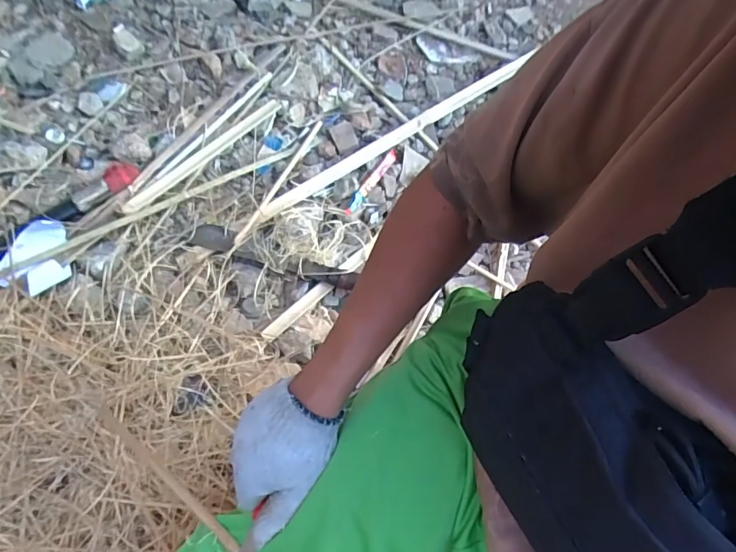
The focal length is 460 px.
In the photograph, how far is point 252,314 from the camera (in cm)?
81.9

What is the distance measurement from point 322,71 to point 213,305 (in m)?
0.583

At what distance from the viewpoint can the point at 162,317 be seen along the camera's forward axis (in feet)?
2.517

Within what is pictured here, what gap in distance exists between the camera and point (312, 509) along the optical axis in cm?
39.8

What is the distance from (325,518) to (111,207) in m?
0.714

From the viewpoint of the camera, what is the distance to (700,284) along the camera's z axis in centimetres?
17.6

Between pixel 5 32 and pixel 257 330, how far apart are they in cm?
103.4

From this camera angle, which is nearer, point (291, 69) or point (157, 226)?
point (157, 226)

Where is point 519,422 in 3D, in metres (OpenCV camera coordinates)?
(0.084, 0.082, 0.248)

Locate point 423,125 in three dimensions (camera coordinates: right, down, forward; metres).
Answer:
(0.114, -0.308, 0.969)

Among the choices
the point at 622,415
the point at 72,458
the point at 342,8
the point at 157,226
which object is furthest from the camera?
the point at 342,8

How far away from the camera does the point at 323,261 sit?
0.825 metres

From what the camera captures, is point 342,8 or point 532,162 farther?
point 342,8

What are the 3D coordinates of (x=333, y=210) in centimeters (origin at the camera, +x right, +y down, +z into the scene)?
(-6.4, -11.8, 86.5)

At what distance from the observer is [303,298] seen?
0.805 meters

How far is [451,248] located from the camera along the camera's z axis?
40.4 centimetres

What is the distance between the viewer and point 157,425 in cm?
67.5

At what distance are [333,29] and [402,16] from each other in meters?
0.169

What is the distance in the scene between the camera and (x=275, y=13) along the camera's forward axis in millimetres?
1167

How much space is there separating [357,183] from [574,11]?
2.605 feet

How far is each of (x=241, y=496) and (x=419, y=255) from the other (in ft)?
0.914

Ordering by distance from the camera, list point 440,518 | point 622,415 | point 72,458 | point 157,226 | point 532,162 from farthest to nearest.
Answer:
point 157,226
point 72,458
point 440,518
point 532,162
point 622,415

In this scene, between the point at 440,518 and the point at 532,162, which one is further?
the point at 440,518
